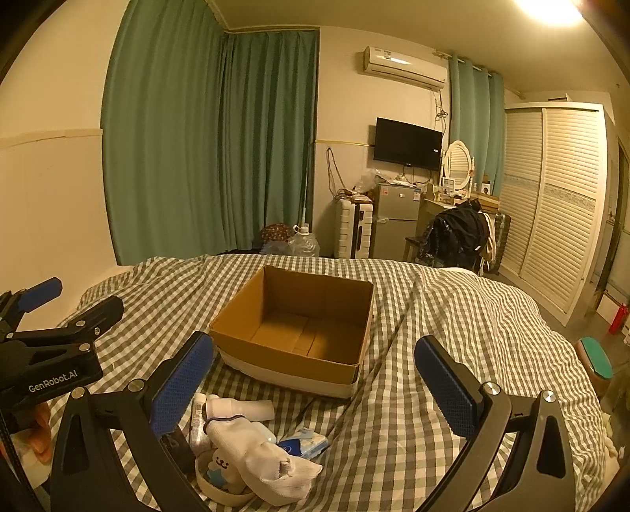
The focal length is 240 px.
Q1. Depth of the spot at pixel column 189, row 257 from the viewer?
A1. 1.57 m

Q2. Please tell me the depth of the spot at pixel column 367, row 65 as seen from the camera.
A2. 1.71 m

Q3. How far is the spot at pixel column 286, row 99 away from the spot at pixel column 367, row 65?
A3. 0.88 m

